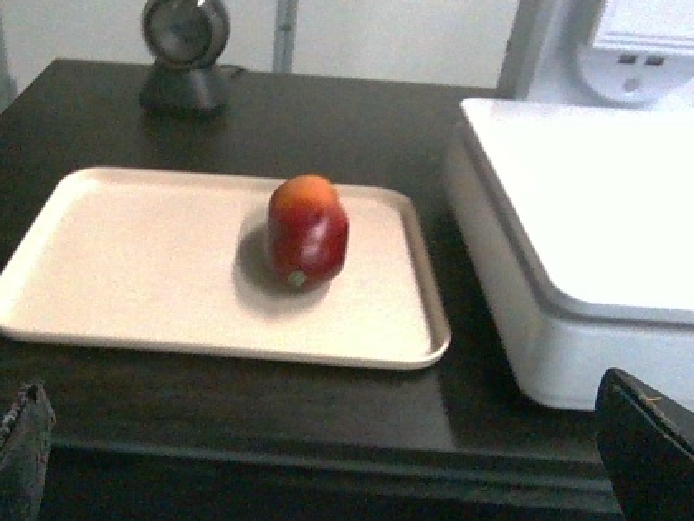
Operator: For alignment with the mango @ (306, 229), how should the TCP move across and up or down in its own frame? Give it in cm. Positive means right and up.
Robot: 2.3, -13.8
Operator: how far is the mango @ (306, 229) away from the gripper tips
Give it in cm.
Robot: 34.9
